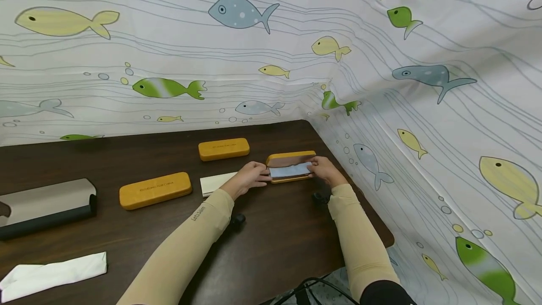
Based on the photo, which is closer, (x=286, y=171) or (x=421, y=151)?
(x=421, y=151)

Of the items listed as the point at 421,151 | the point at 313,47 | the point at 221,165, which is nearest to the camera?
the point at 421,151

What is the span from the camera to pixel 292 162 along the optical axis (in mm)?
665

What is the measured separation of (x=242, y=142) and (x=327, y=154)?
0.329 metres

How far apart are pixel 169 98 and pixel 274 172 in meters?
0.382

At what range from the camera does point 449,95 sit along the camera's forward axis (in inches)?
15.50

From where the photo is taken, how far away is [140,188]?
49.6 centimetres

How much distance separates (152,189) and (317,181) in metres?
0.484

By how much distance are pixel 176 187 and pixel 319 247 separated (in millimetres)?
411

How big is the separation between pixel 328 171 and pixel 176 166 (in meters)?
0.466

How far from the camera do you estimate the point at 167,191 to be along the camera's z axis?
1.658ft

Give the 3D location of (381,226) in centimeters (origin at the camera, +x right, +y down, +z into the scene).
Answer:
(32.3, 24.9, 59.5)

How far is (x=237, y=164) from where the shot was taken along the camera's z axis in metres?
0.659

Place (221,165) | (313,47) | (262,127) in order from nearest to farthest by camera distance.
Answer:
(313,47), (221,165), (262,127)

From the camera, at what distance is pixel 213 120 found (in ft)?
2.164

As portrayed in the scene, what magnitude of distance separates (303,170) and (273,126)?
307 millimetres

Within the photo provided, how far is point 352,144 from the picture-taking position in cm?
65.8

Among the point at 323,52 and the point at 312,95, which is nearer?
the point at 323,52

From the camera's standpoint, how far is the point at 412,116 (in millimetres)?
462

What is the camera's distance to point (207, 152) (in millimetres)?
621

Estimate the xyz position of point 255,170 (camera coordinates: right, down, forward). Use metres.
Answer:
(-0.051, 0.054, 0.516)

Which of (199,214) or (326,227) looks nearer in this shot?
(199,214)

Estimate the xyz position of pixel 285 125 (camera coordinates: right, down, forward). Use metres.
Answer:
(0.048, -0.132, 0.868)
